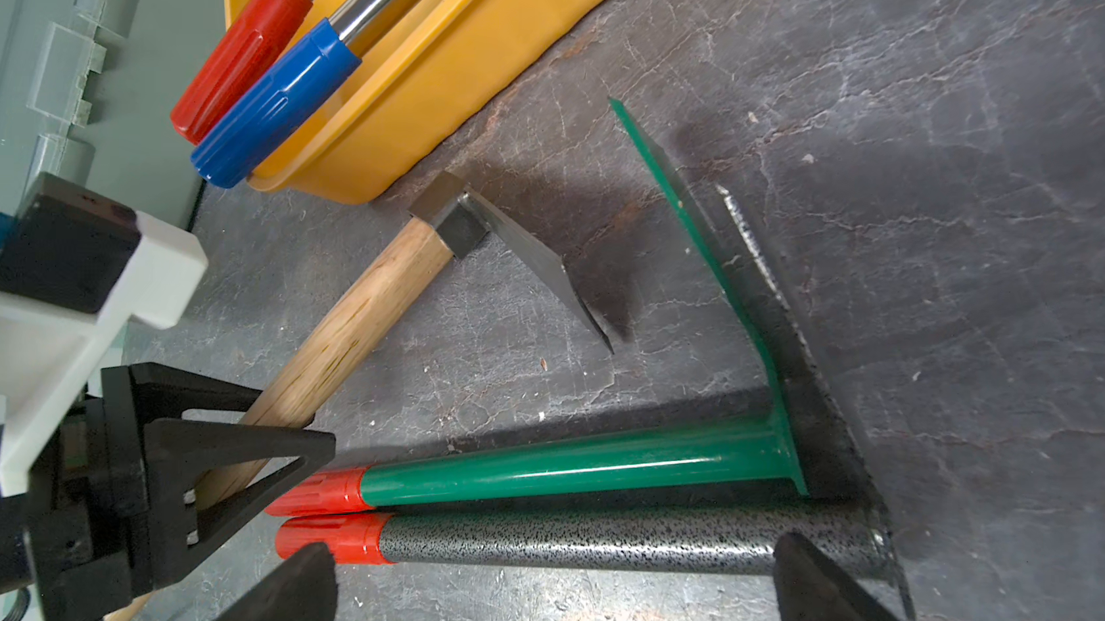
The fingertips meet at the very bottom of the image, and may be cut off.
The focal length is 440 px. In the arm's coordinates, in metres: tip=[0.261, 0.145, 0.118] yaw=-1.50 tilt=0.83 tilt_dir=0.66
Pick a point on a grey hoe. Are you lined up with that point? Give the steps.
Grey hoe: at (612, 535)
Going straight down, the gripper lands at: (666, 514)
Error right in the picture ≈ -0.022 m
Error up in the picture ≈ -0.008 m
Picture right, in the arm's axes = (cos(yaw), sin(yaw)) = (cos(-1.50), sin(-1.50)) = (0.071, -0.997)
Picture up, in the arm's axes = (-sin(yaw), cos(yaw)) = (0.997, 0.071)
Move = error right × picture right + error up × picture up = -0.022 × (0.071, -0.997) + (-0.008) × (0.997, 0.071) = (-0.010, 0.021) m
New position = tip + move = (0.261, 0.145) + (-0.010, 0.021) = (0.251, 0.166) m
Length of the move = √((-0.010)² + 0.021²) = 0.023 m
Lined up (within 0.02 m)? 0.023 ≥ 0.02, so no
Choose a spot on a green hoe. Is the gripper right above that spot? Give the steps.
Green hoe: at (564, 465)
Going straight down, the gripper lands at: (666, 514)
Error right in the picture ≈ -0.045 m
Error up in the picture ≈ 0.014 m
Picture right, in the arm's axes = (cos(yaw), sin(yaw)) = (cos(-1.50), sin(-1.50)) = (0.071, -0.997)
Picture up, in the arm's axes = (-sin(yaw), cos(yaw)) = (0.997, 0.071)
Move = error right × picture right + error up × picture up = -0.045 × (0.071, -0.997) + 0.014 × (0.997, 0.071) = (0.011, 0.046) m
New position = tip + move = (0.261, 0.145) + (0.011, 0.046) = (0.272, 0.191) m
Length of the move = √(0.011² + 0.046²) = 0.047 m
Lined up (within 0.02 m)? 0.047 ≥ 0.02, so no
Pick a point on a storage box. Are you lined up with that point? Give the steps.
Storage box: at (421, 94)
Going straight down, the gripper lands at: (666, 514)
Error right in the picture ≈ -0.114 m
Error up in the picture ≈ 0.189 m
Picture right, in the arm's axes = (cos(yaw), sin(yaw)) = (cos(-1.50), sin(-1.50)) = (0.071, -0.997)
Picture up, in the arm's axes = (-sin(yaw), cos(yaw)) = (0.997, 0.071)
Move = error right × picture right + error up × picture up = -0.114 × (0.071, -0.997) + 0.189 × (0.997, 0.071) = (0.180, 0.127) m
New position = tip + move = (0.261, 0.145) + (0.180, 0.127) = (0.441, 0.272) m
Length of the move = √(0.180² + 0.127²) = 0.220 m
Lined up (within 0.02 m)? 0.220 ≥ 0.02, so no
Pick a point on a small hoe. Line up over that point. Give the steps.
Small hoe: at (365, 313)
Going straight down, the gripper lands at: (666, 514)
Error right in the picture ≈ -0.139 m
Error up in the picture ≈ 0.080 m
Picture right, in the arm's axes = (cos(yaw), sin(yaw)) = (cos(-1.50), sin(-1.50)) = (0.071, -0.997)
Picture up, in the arm's axes = (-sin(yaw), cos(yaw)) = (0.997, 0.071)
Move = error right × picture right + error up × picture up = -0.139 × (0.071, -0.997) + 0.080 × (0.997, 0.071) = (0.070, 0.144) m
New position = tip + move = (0.261, 0.145) + (0.070, 0.144) = (0.331, 0.289) m
Length of the move = √(0.070² + 0.144²) = 0.160 m
Lined up before moving (within 0.02 m)? 0.160 ≥ 0.02, so no
